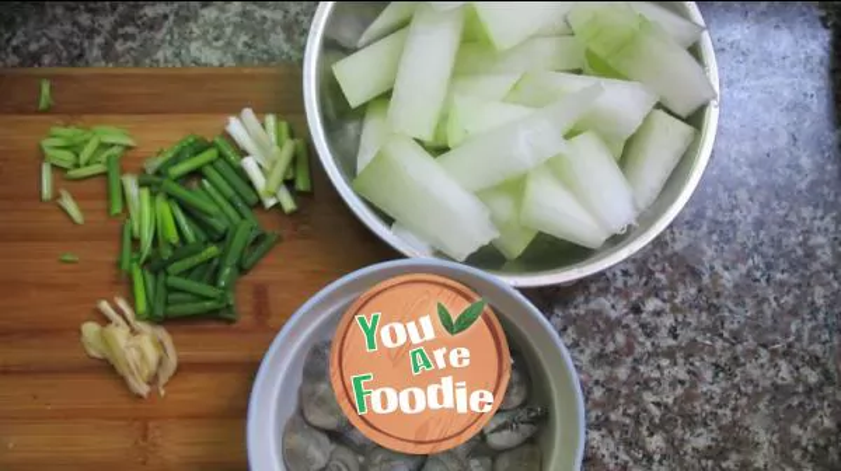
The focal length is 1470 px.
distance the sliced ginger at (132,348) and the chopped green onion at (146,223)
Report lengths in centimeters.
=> approximately 7.0 cm
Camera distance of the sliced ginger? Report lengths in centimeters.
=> approximately 75.9 cm
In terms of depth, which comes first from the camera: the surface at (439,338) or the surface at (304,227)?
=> the surface at (439,338)
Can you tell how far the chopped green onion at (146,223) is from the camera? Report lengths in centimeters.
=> approximately 78.6 cm
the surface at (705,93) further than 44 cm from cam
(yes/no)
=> yes
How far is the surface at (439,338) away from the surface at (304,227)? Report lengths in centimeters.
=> approximately 15.4 cm
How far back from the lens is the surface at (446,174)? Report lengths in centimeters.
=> approximately 76.4 cm
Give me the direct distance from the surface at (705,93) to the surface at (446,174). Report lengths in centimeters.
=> approximately 14.6 cm
